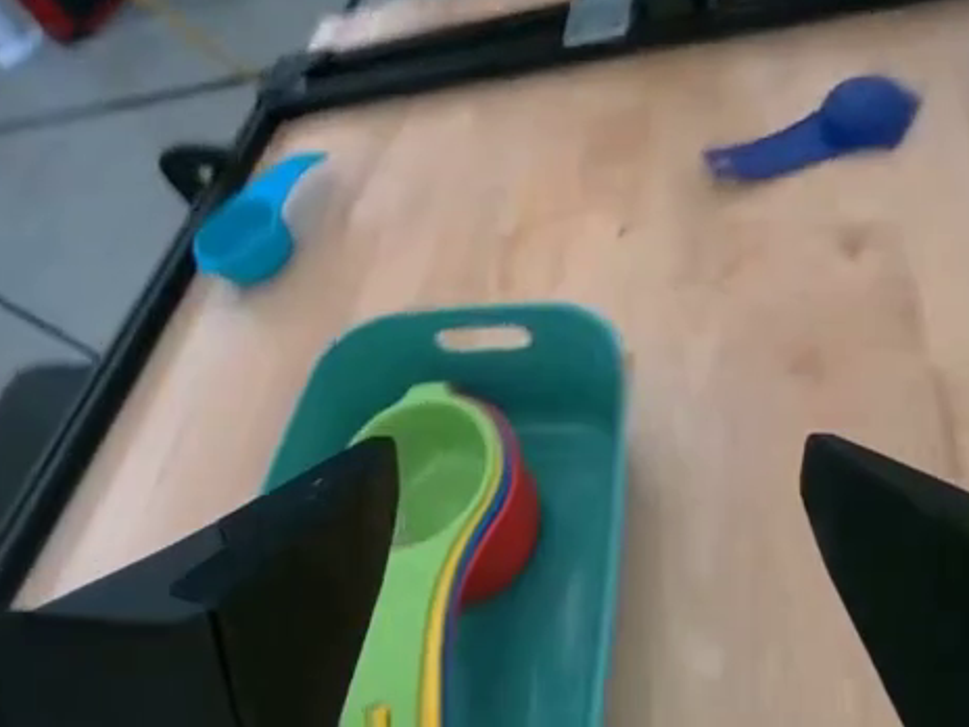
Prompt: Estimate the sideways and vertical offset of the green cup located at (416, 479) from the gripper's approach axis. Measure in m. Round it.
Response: Left 0.07 metres, down 0.10 metres

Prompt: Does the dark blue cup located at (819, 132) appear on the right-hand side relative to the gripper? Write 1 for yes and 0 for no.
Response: 1

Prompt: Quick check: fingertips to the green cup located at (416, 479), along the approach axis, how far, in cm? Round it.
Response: 17 centimetres

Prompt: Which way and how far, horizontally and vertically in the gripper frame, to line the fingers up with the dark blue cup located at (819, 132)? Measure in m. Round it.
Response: Right 0.16 metres, up 0.05 metres

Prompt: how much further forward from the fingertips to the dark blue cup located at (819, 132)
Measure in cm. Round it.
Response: 33 centimetres

